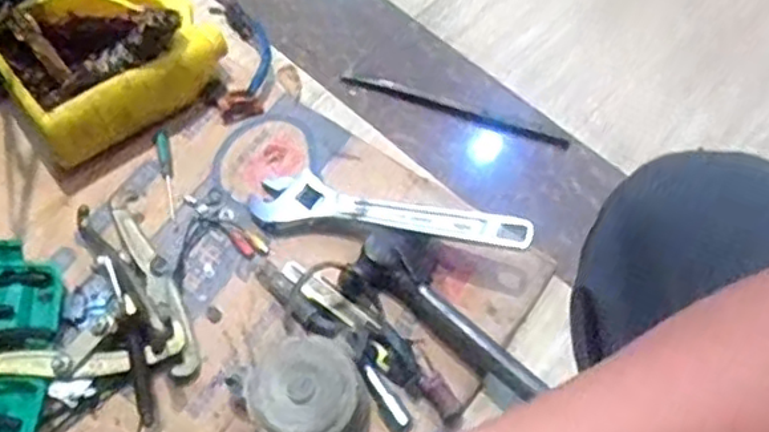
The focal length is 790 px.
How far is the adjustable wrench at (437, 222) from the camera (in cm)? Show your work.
Edges: (252, 197), (533, 224)
Physical size across the view ≈ 28.1 cm
Size in the image = √((533 − 252)² + (224 − 197)²) = 282 px
Distance = focal length × physical size ÷ size in the image = 790 × 28.1 ÷ 282 = 78.7 cm
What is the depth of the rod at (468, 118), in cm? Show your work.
Edges: (342, 76), (570, 146)
Physical size across the view ≈ 26.9 cm
Size in the image = √((570 − 342)² + (146 − 76)²) = 239 px
Distance = focal length × physical size ÷ size in the image = 790 × 26.9 ÷ 239 = 88.9 cm
